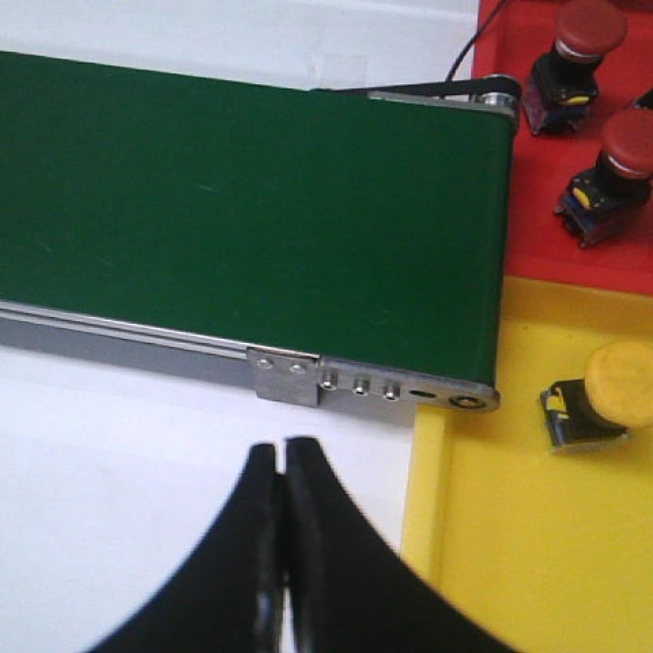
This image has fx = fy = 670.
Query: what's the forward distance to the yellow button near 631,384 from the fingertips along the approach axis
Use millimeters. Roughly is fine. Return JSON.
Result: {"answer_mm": 156}
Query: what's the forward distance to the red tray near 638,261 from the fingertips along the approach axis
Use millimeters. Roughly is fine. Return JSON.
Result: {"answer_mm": 275}
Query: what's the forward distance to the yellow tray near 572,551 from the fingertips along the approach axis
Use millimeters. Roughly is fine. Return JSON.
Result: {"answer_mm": 168}
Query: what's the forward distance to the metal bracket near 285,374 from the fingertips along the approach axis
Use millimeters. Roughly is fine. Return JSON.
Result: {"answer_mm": 192}
